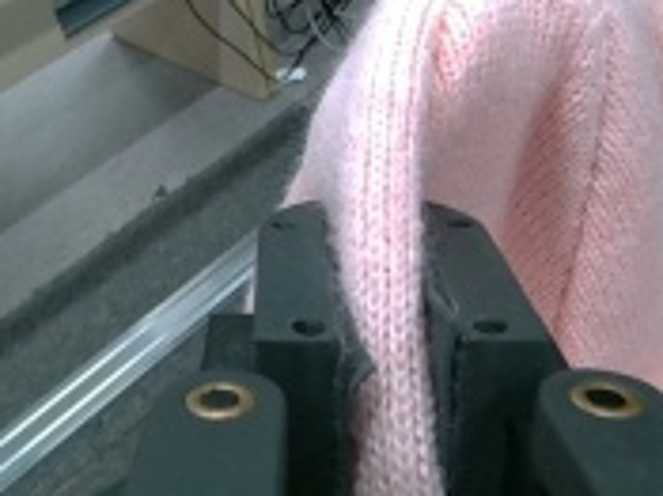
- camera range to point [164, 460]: 6.4 cm.
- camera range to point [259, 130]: 162.9 cm.
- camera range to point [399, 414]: 8.7 cm.
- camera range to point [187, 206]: 149.0 cm.
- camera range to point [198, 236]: 143.2 cm.
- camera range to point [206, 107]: 171.3 cm.
